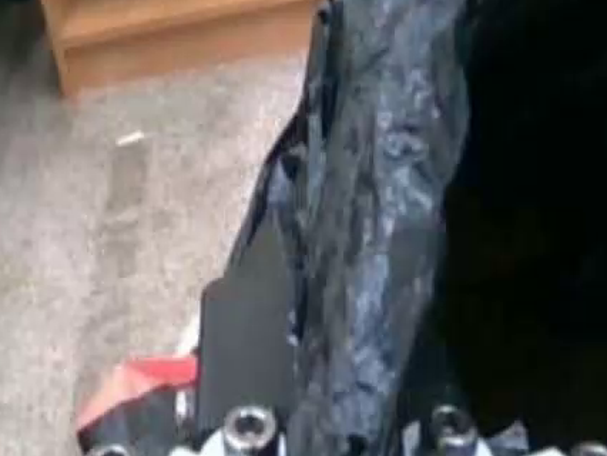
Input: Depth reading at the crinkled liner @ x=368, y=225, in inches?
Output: Approx. 3.5 inches
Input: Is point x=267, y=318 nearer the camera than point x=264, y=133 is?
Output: Yes
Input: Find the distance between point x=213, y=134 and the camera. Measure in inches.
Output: Approx. 35.1 inches
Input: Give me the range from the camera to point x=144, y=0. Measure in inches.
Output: Approx. 39.8 inches
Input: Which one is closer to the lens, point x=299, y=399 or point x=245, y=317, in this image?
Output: Point x=299, y=399
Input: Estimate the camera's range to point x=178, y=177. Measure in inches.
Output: Approx. 33.0 inches
